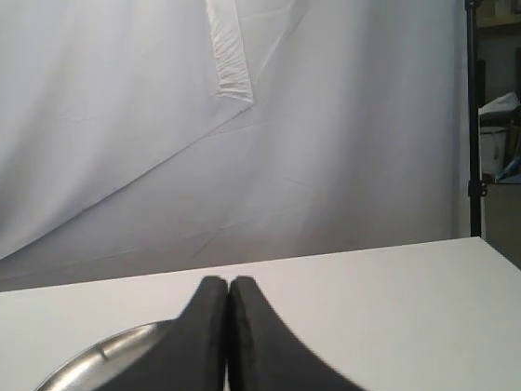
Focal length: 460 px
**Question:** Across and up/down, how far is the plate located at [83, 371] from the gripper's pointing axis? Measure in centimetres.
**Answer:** left 14.8 cm, down 26.8 cm

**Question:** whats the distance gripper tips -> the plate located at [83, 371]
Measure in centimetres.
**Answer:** 43.1 cm

